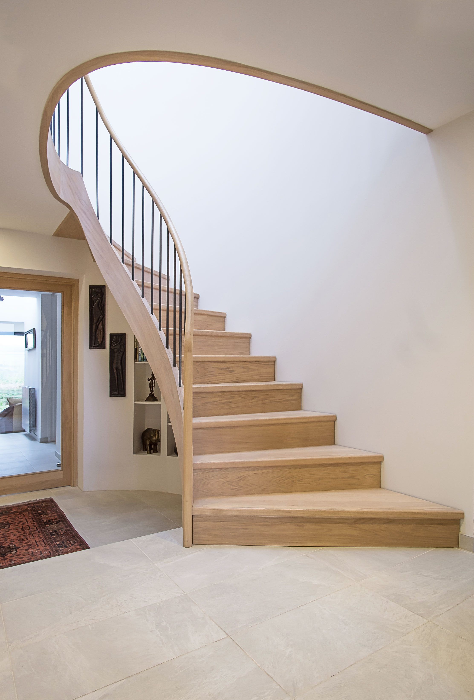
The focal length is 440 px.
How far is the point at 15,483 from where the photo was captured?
3904 millimetres

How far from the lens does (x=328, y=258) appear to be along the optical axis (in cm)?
314

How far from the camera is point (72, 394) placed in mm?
4203

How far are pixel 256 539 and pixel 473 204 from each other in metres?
2.03

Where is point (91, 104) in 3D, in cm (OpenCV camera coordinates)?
(-150, -253, 454)

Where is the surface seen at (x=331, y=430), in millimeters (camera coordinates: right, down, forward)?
(647, 549, 3004)

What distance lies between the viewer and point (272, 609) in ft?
5.58

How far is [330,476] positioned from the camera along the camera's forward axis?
2590mm

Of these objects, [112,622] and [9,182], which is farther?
[9,182]

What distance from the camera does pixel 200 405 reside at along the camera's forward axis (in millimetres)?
2902

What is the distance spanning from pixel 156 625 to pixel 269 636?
0.41m

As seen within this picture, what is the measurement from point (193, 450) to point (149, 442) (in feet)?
5.52

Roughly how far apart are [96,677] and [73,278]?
345cm

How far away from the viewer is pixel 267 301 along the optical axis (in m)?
3.72

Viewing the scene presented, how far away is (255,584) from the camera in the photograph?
1.88 m

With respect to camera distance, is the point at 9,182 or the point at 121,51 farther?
the point at 9,182

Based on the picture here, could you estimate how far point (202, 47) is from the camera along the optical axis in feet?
5.69

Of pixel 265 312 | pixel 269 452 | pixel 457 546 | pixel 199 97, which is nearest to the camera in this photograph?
pixel 457 546

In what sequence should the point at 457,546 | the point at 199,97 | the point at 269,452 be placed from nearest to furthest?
1. the point at 457,546
2. the point at 269,452
3. the point at 199,97

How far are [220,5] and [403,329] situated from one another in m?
1.81

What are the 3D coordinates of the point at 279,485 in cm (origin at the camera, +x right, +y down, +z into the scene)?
(24, 77, 251)

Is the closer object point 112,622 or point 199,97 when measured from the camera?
point 112,622

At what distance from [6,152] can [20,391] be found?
2.25m
